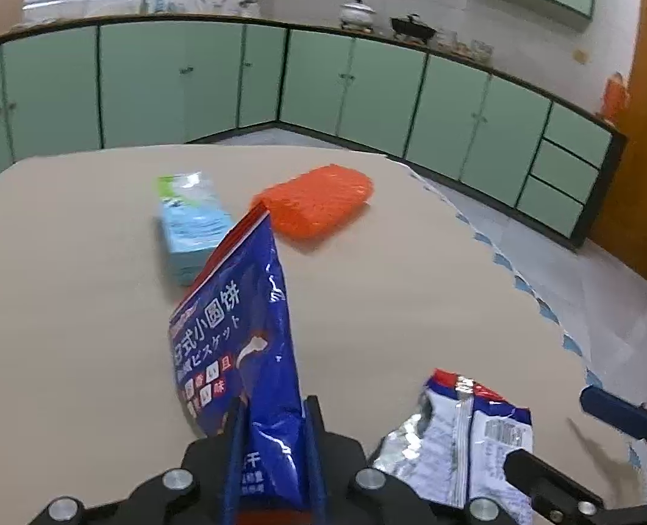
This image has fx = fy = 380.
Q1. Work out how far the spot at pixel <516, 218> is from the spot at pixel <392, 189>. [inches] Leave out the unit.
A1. 72.8

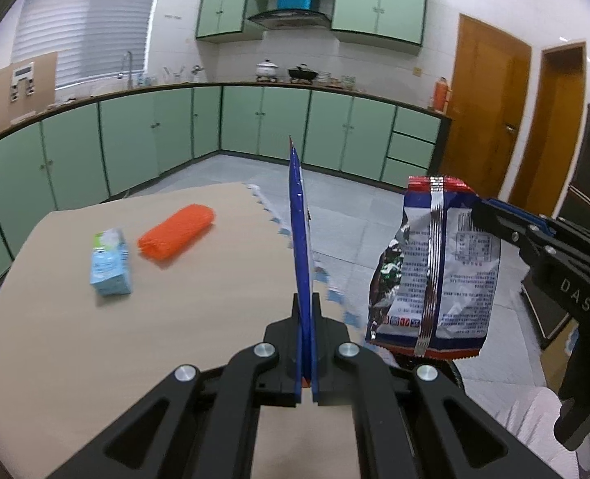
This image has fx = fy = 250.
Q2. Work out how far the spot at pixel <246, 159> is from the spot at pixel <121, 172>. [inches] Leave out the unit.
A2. 49.7

